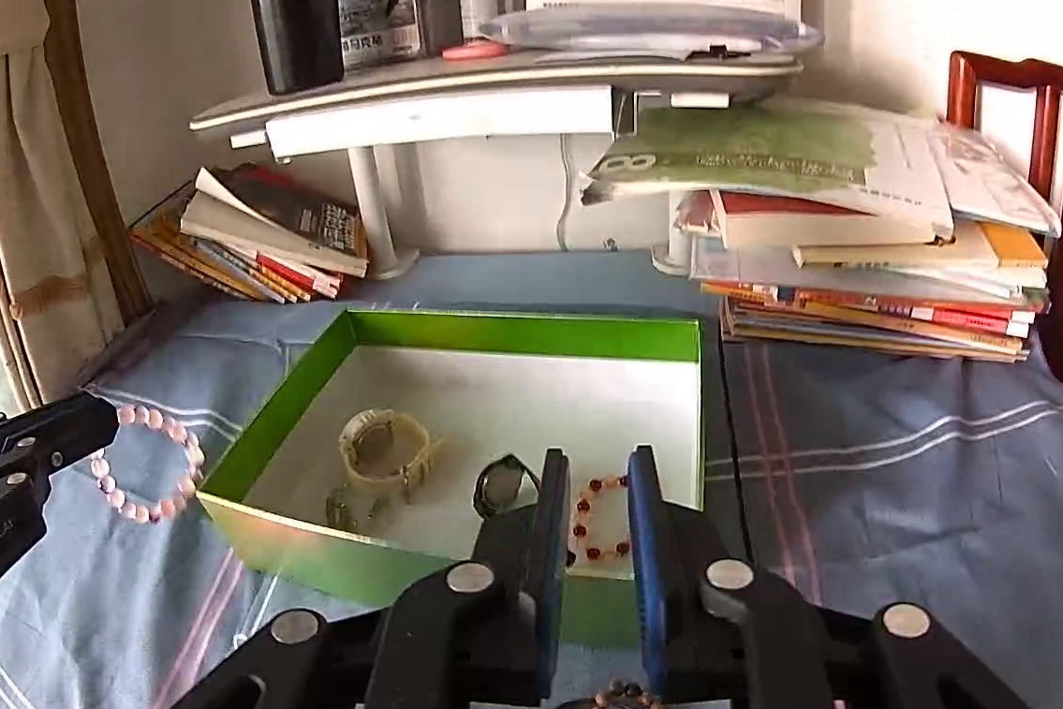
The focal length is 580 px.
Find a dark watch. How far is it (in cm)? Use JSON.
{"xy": [500, 483], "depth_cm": 34.4}
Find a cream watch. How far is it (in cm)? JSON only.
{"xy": [383, 446], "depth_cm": 37.9}
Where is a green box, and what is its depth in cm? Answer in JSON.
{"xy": [458, 324], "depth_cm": 41.8}
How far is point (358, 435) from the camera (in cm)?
35.9
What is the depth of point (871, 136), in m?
0.426
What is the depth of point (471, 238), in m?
0.709
